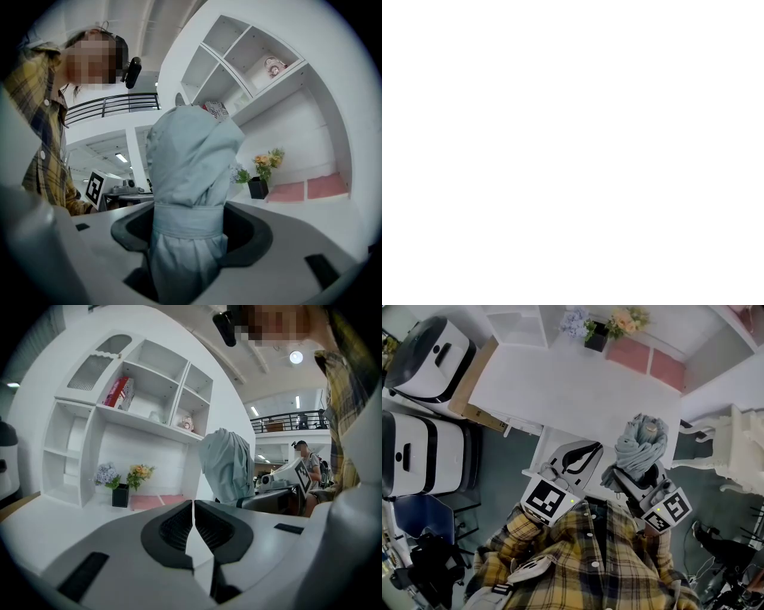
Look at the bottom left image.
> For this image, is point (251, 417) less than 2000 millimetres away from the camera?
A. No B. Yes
A. No
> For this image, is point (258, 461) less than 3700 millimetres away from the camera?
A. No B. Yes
A. No
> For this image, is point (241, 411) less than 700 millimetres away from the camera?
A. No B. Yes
A. No
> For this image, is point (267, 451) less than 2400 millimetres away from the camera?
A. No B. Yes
A. No
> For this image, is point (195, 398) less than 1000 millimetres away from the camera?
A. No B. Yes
B. Yes
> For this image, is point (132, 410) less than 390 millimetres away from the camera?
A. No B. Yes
A. No
